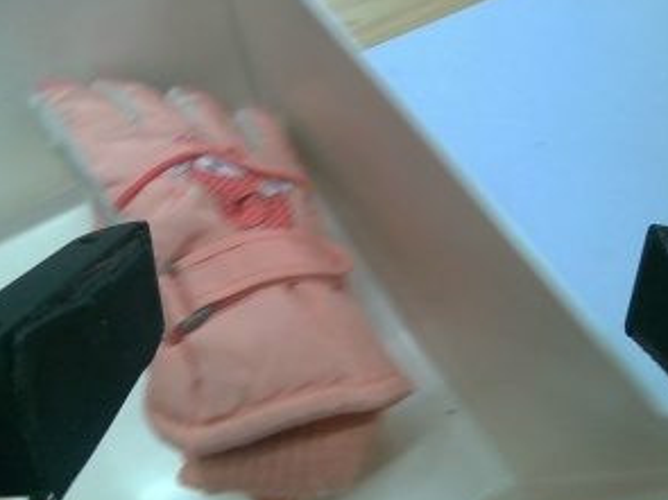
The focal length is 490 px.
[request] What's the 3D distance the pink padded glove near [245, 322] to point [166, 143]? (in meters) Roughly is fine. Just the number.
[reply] 0.08
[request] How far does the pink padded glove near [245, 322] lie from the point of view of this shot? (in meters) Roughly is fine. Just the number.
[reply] 0.16
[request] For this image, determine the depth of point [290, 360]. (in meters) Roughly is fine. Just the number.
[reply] 0.15
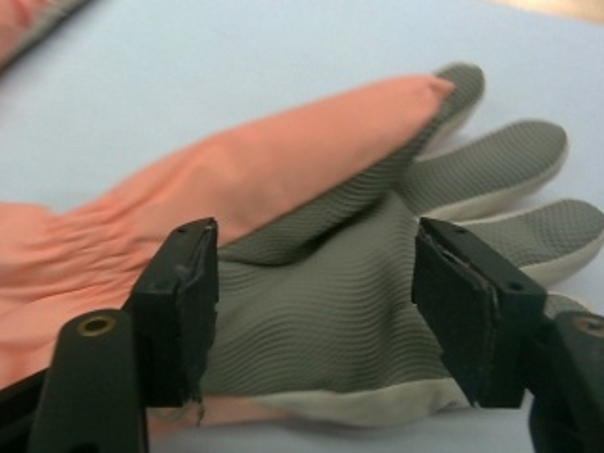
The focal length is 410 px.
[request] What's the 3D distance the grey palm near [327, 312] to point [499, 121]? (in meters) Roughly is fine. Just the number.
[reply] 0.15
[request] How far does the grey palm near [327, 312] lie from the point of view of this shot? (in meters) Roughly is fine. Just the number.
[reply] 0.09
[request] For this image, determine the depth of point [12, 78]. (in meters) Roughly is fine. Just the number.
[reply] 0.21
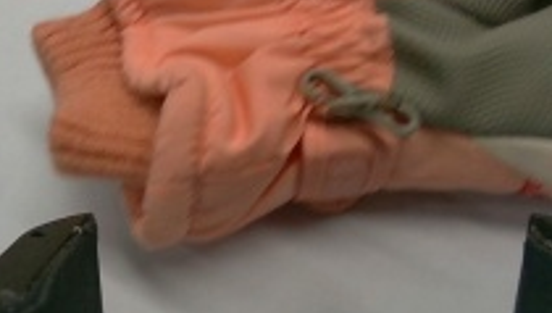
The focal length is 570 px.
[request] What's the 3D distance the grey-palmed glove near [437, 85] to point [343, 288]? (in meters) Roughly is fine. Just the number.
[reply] 0.06
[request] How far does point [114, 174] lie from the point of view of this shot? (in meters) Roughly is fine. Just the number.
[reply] 0.13
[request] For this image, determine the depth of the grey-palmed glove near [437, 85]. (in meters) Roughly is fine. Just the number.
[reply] 0.13
